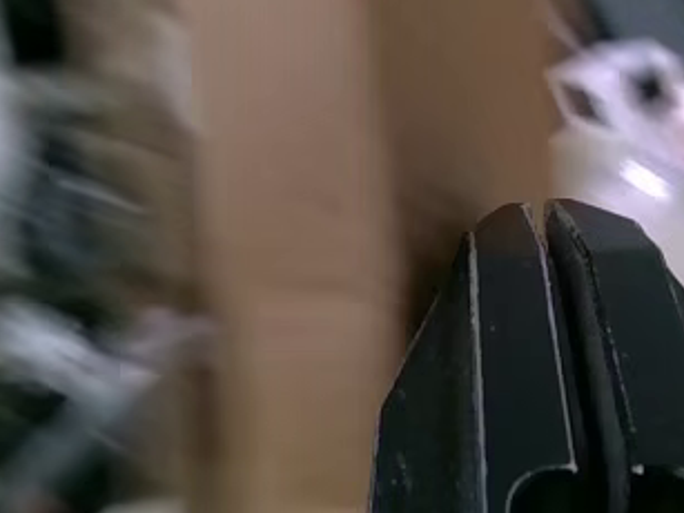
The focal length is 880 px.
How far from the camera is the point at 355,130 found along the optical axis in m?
0.088

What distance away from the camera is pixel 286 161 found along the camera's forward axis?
0.307 ft

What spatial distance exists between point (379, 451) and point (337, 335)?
0.091ft

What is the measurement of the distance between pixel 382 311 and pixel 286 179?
0.018 metres

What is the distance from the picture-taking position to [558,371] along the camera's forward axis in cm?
6.6

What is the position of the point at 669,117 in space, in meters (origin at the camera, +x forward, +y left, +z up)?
(0.591, -0.233, 0.099)

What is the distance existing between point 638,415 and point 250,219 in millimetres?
50

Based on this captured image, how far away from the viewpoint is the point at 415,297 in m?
0.087

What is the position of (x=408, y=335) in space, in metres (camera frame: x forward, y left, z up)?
(0.086, -0.007, -0.008)

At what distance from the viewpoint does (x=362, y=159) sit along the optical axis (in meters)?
0.088

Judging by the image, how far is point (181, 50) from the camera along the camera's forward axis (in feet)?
0.335

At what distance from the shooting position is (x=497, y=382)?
0.212ft

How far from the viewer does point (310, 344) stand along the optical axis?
9.3cm

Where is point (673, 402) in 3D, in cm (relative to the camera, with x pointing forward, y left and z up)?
(6.1, -2.4, -1.1)

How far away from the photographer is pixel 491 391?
64 mm
